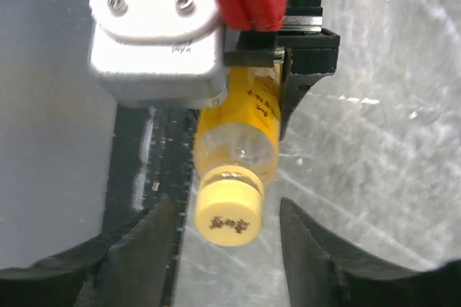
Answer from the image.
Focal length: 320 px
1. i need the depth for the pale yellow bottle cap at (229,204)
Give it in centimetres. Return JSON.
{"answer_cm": 13.3}
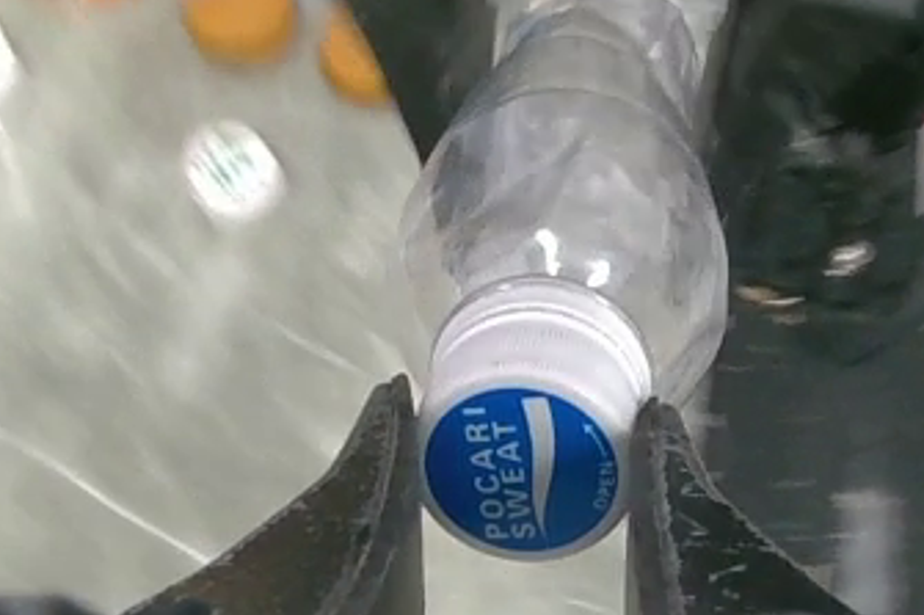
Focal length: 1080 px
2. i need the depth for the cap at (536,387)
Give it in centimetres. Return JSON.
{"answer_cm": 13.3}
